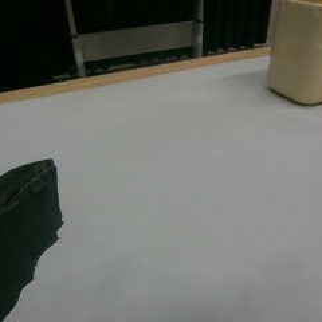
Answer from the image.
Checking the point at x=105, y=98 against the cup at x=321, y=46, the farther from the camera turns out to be the point at x=105, y=98.
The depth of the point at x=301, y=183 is 0.237 m.
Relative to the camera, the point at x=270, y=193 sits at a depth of 0.229 m.
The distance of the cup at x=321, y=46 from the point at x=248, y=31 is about 2.323 m.
